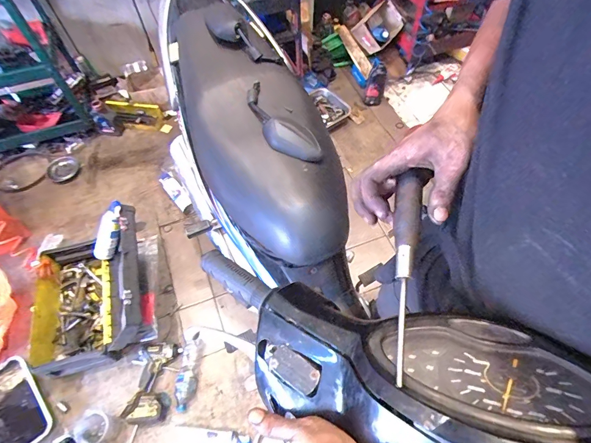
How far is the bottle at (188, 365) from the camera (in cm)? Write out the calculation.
Edge pixels: (193, 328), (181, 413)
Physical size across the line of sight: about 31.1 cm
Apparent size = sqrt((193 - 181)^2 + (413 - 328)^2) = 86 px
Focal length: about 350 px
Depth = focal length * physical size / apparent size = 350 * 31.1 / 86 = 126.6 cm
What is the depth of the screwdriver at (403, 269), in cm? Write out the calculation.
Edge pixels: (427, 169), (397, 386)
Physical size across the line of sight: about 20.1 cm
Apparent size = sqrt((427 - 397)^2 + (386 - 169)^2) = 219 px
Depth = focal length * physical size / apparent size = 350 * 20.1 / 219 = 32.1 cm
